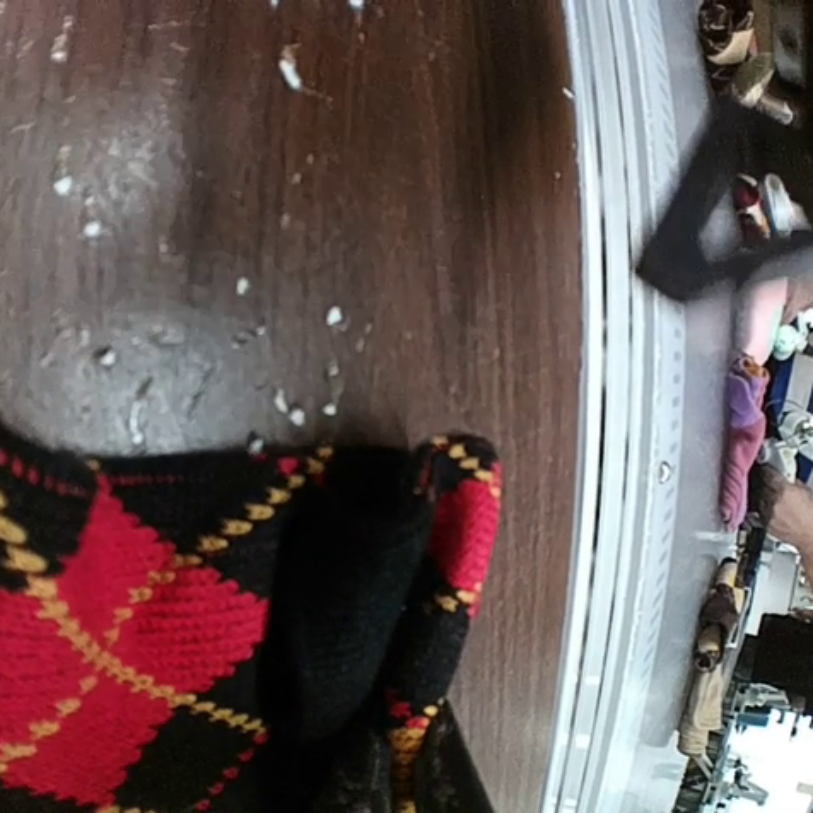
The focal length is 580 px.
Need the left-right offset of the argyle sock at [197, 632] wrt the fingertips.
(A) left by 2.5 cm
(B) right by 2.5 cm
(A) left by 2.5 cm
